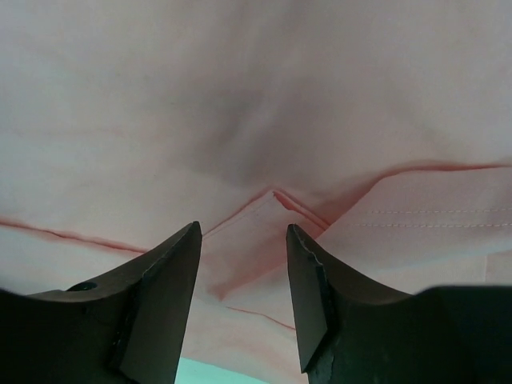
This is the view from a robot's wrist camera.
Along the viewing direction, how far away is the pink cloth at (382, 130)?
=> It's roughly 14.4 centimetres from the lens.
